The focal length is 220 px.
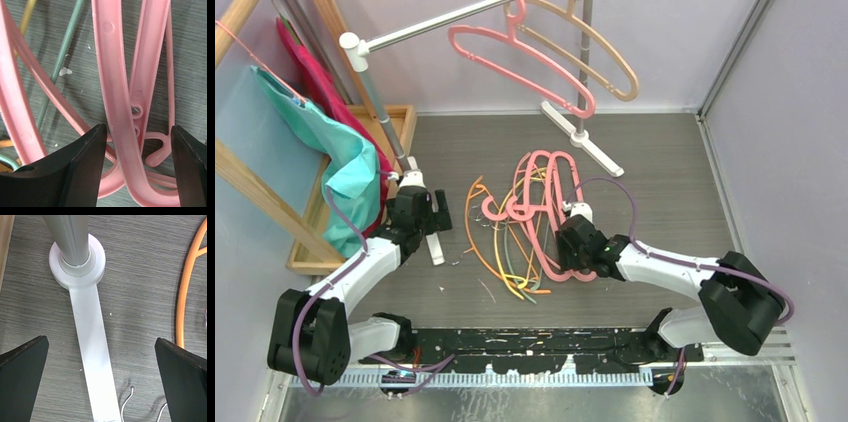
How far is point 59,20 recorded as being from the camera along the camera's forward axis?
164 mm

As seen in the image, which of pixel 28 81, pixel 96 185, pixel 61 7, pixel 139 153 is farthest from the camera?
pixel 28 81

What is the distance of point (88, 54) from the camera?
16.4 centimetres

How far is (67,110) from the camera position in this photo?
0.154m

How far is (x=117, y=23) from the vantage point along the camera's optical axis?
0.374 ft

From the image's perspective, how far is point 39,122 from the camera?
0.609 feet

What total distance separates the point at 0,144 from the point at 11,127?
5.9 centimetres

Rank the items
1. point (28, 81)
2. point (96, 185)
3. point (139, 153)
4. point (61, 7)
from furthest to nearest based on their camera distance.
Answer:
point (28, 81) → point (61, 7) → point (139, 153) → point (96, 185)

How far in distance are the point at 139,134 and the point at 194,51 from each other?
0.228 feet

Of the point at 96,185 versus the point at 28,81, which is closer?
the point at 96,185

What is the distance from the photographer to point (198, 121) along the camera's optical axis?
0.500 ft

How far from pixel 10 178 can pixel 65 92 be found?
132 millimetres

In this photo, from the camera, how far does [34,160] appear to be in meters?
0.149

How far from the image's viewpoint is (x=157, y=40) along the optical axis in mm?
122

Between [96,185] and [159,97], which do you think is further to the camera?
[159,97]

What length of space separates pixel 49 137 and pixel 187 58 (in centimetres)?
12.8

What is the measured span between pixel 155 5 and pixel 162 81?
0.054 metres

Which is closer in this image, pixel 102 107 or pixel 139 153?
pixel 139 153

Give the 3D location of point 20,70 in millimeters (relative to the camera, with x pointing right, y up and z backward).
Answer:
(-63, 26, -182)

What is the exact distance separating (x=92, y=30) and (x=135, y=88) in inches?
2.26

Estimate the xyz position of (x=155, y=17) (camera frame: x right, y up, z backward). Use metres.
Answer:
(0.030, 0.049, -0.119)

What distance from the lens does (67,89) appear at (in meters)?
0.175

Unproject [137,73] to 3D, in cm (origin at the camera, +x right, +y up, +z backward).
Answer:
(2.1, 1.9, -13.0)
